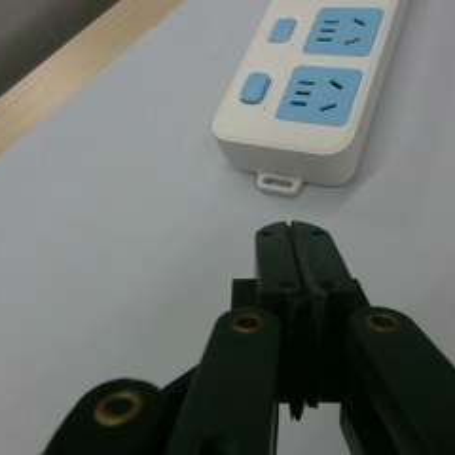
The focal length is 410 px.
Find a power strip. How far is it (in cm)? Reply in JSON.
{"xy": [309, 86], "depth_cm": 19.6}
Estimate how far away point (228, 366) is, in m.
0.062
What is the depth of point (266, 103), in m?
0.199
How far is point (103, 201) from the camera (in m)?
0.241
